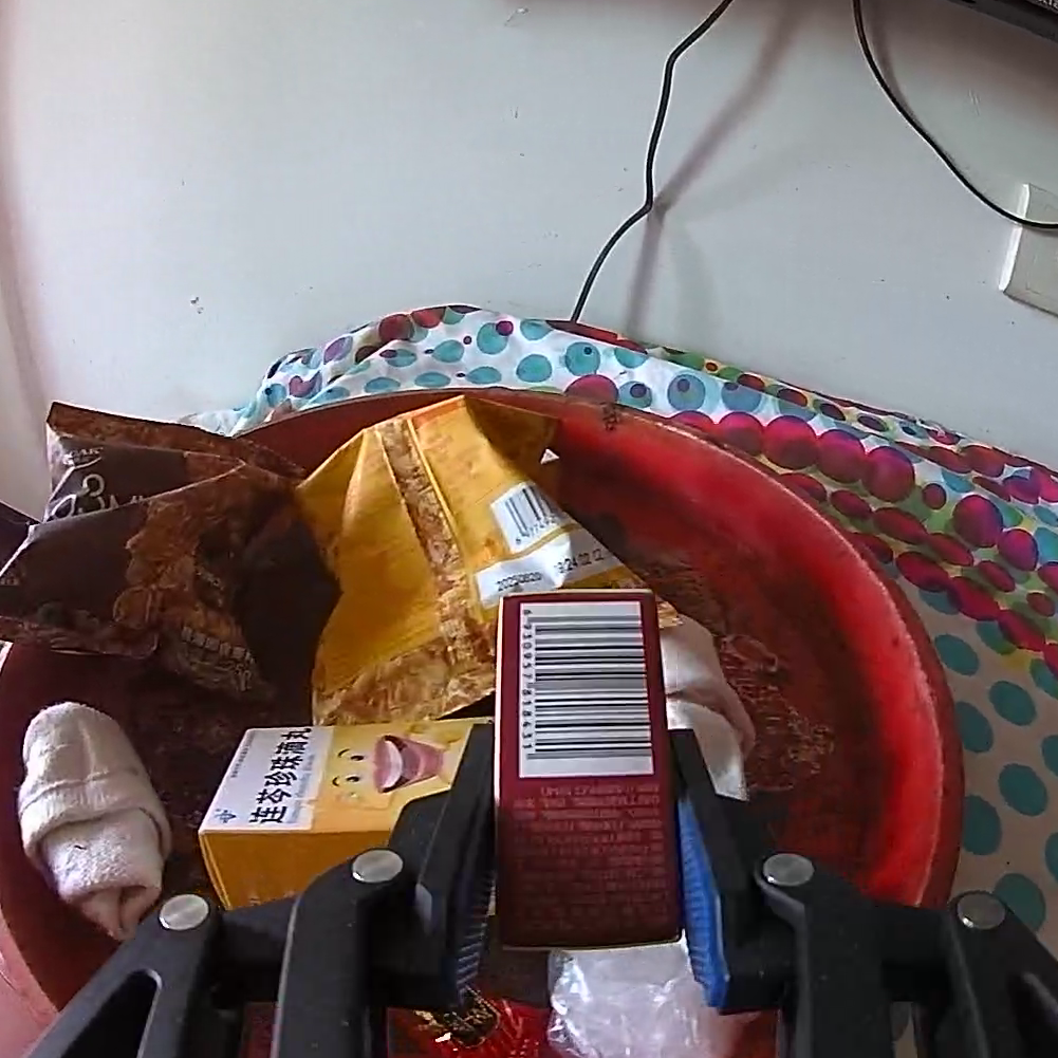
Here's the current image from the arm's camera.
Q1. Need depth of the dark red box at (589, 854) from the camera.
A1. 93 millimeters

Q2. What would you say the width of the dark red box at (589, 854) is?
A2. 29 millimeters

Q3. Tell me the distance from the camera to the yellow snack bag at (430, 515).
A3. 211 millimeters

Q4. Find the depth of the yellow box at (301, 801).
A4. 137 millimeters

